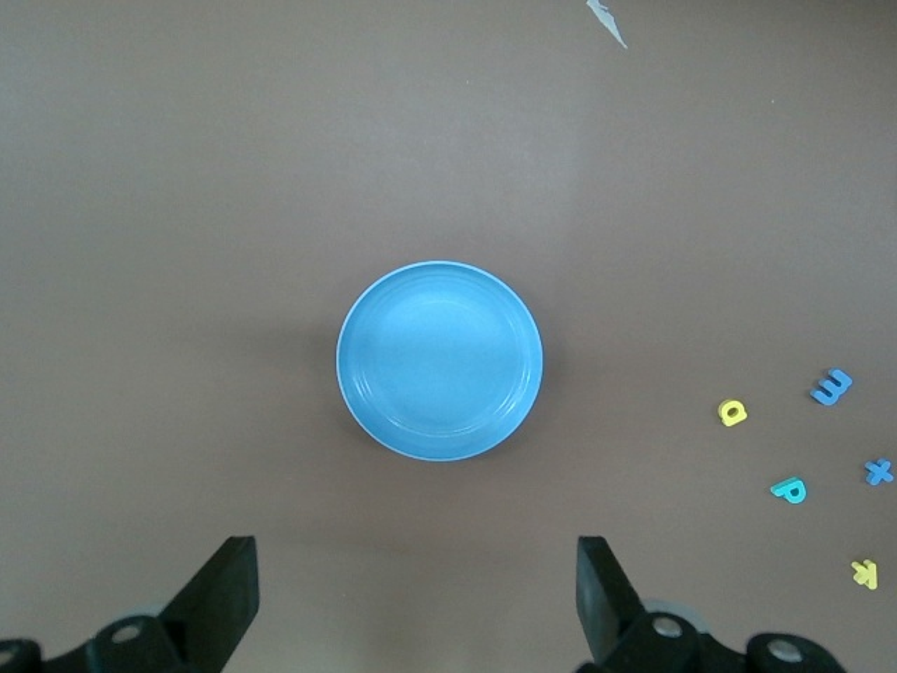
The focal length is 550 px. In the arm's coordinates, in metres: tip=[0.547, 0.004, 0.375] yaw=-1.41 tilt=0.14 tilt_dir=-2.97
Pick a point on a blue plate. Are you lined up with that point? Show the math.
Blue plate: pixel (440, 347)
Going straight down, the gripper lands at: (441, 319)
Error right in the picture ≈ -0.001 m
Error up in the picture ≈ -0.027 m
Picture right, in the arm's axes = (cos(yaw), sin(yaw)) = (cos(-1.41), sin(-1.41)) = (0.160, -0.987)
Picture up, in the arm's axes = (-sin(yaw), cos(yaw)) = (0.987, 0.160)
Move = error right × picture right + error up × picture up = -0.001 × (0.160, -0.987) + (-0.027) × (0.987, 0.160) = (-0.027, -0.003) m
Target = tip + move = (0.547, 0.004) + (-0.027, -0.003) = (0.520, 0.001) m
Length of the move = √((-0.027)² + (-0.003)²) = 0.027 m
Lined up (within 0.02 m)? 0.027 ≥ 0.02, so no
